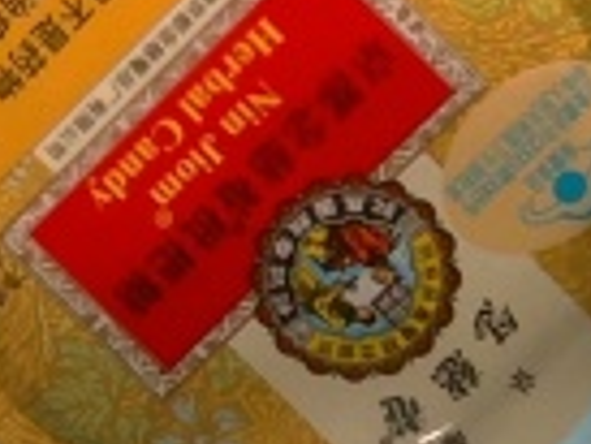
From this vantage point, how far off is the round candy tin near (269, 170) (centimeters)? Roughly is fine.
Relative to the camera, the round candy tin near (269, 170) sits at a depth of 8 centimeters.
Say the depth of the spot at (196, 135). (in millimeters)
The depth of the spot at (196, 135) is 77 millimeters.
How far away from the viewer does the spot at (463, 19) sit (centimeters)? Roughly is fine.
The spot at (463, 19) is at a depth of 8 centimeters.
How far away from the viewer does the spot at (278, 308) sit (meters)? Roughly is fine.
The spot at (278, 308) has a depth from the camera of 0.08 meters.
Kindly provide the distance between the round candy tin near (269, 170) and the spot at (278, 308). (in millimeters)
Measured point to point, the round candy tin near (269, 170) and the spot at (278, 308) are 12 millimeters apart.
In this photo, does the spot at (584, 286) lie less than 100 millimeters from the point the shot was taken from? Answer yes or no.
yes
